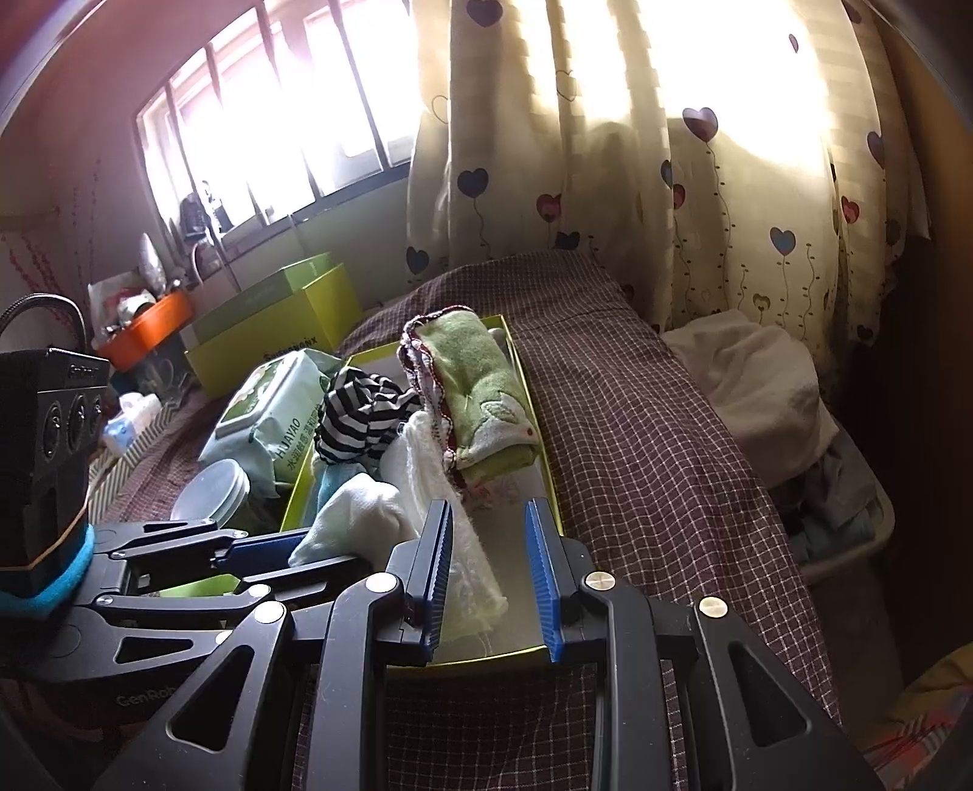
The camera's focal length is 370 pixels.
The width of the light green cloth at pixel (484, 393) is 4.0 centimetres.
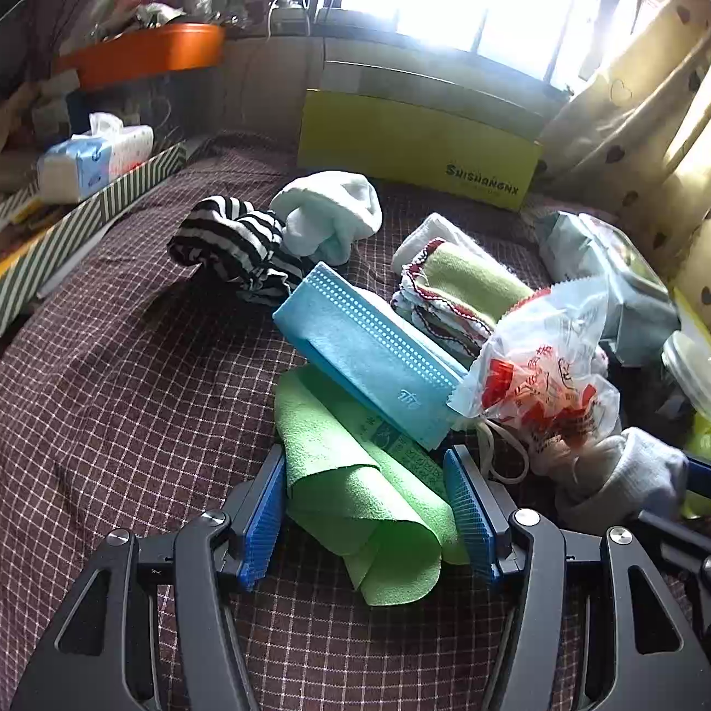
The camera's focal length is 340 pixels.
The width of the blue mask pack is 3.5 centimetres.
